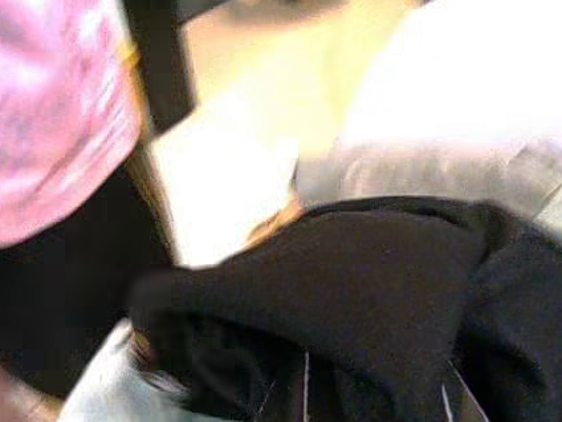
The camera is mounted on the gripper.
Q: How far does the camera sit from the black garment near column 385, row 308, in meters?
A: 0.076
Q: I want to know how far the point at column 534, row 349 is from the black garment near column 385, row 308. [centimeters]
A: 4.2
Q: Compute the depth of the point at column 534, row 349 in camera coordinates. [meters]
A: 0.098
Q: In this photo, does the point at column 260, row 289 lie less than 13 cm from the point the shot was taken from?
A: yes
